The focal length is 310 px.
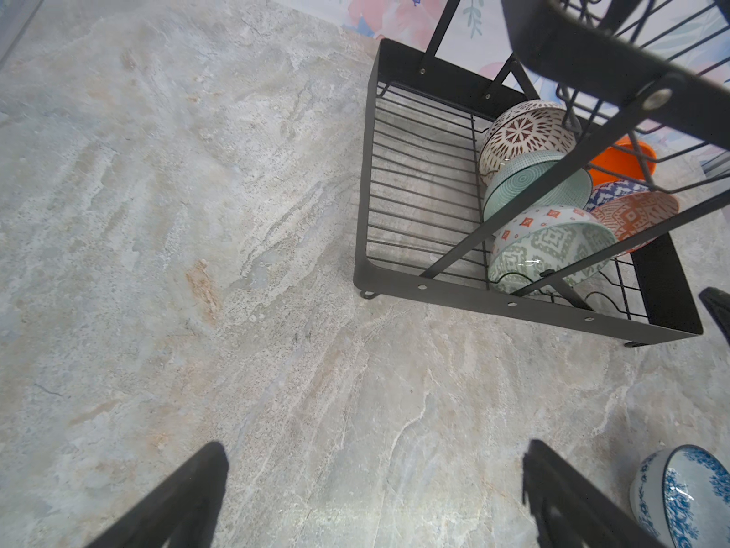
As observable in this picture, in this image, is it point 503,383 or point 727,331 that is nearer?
point 727,331

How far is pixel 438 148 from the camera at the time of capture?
1.387 ft

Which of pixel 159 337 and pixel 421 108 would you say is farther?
pixel 421 108

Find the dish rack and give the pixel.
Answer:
(466,297)

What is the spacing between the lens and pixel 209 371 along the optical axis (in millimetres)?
255

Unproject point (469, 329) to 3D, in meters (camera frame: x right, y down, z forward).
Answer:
(0.116, 0.058, 0.336)

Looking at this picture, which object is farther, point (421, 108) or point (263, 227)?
point (421, 108)

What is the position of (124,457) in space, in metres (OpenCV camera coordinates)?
(-0.170, 0.122, 0.221)

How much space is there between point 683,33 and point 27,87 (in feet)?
2.708

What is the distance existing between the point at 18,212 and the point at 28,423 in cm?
15.6

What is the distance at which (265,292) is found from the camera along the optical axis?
0.289 m

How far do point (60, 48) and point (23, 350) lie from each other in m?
0.281

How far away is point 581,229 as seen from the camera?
0.281 metres

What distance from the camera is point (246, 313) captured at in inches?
10.95

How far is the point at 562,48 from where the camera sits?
0.340 ft

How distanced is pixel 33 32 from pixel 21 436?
0.353 meters

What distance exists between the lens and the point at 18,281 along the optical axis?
0.794ft

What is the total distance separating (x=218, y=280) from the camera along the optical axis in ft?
0.924
